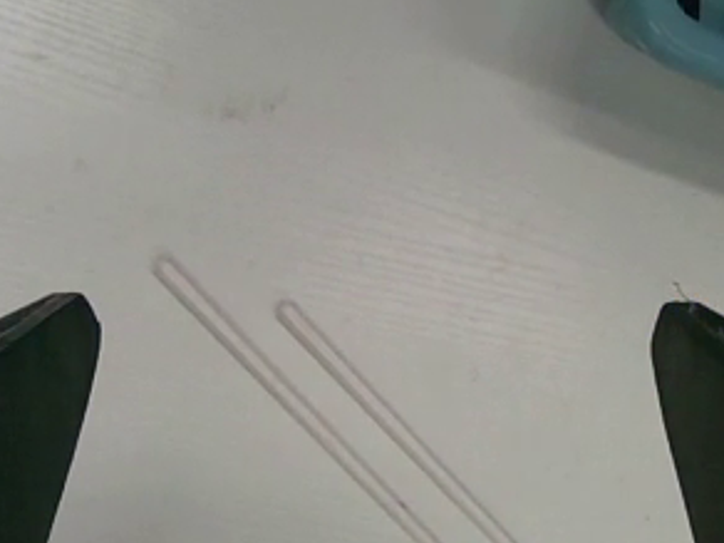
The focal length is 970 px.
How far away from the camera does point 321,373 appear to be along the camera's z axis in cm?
40.3

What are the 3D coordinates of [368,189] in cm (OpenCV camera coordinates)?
(0.3, -3.5, 40.6)

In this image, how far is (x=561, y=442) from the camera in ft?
1.46

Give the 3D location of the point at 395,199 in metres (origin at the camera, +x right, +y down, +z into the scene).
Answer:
(0.015, -0.031, 0.410)

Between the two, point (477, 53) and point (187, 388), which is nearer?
point (187, 388)

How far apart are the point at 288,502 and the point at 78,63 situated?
19.1 centimetres

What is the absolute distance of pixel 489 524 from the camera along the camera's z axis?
0.43 m

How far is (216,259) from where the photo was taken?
0.39 m

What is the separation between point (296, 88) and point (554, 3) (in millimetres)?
129

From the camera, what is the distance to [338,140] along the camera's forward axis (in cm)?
39.9

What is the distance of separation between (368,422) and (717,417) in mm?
295

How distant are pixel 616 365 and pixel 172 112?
0.766ft

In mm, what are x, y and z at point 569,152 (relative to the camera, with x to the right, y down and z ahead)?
(95, -55, 439)

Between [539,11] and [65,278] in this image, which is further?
[539,11]

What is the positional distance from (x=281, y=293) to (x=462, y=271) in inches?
3.21

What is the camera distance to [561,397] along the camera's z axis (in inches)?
17.51

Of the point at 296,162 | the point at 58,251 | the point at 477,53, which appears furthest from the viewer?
the point at 477,53

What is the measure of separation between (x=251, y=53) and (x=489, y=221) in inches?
4.99

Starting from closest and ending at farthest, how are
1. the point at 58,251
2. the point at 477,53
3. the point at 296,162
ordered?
the point at 58,251 < the point at 296,162 < the point at 477,53

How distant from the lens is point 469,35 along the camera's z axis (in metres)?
0.42

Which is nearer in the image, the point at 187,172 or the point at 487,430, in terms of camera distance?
the point at 187,172

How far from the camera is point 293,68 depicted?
0.39m

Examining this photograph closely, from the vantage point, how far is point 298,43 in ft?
1.28
